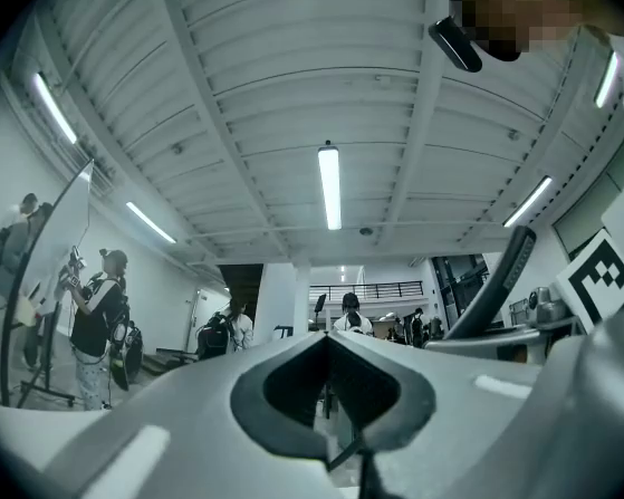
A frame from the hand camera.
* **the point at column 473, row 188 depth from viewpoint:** 170.6 centimetres
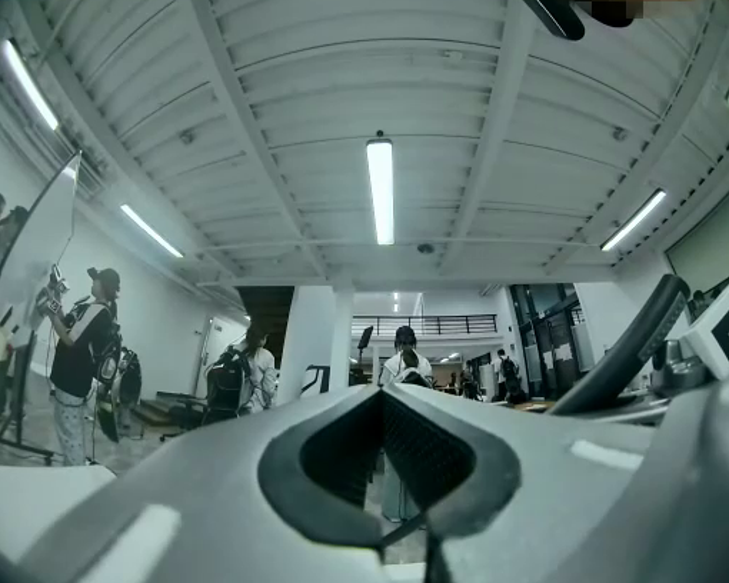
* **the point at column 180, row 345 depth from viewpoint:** 361.3 centimetres
